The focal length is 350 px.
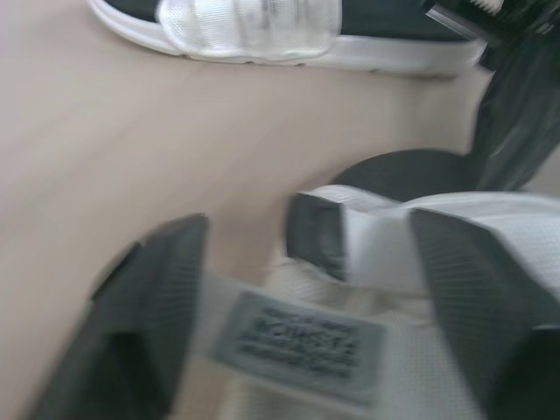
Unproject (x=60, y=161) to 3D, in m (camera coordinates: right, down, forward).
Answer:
(-0.099, -0.020, 0.152)

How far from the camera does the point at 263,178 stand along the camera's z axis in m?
0.159

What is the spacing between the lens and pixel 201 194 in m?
0.149

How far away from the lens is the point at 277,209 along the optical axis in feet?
0.483

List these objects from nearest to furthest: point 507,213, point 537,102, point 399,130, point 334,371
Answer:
point 334,371
point 507,213
point 537,102
point 399,130

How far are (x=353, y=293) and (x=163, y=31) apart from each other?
18.9cm

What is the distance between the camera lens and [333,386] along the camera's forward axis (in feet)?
0.248

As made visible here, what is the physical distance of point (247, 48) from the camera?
218 millimetres

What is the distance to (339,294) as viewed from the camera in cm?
11.2

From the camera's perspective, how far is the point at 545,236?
0.332ft

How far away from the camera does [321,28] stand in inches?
8.50

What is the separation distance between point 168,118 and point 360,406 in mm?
156

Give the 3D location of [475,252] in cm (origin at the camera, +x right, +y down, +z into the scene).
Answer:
(4.1, 1.0, 7.3)

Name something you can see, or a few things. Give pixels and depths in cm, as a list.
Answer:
- grey label (297, 336): 8.2 cm

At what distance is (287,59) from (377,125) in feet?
0.252

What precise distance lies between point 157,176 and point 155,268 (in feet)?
0.297

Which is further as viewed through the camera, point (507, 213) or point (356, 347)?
point (507, 213)

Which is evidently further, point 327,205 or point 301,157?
point 301,157
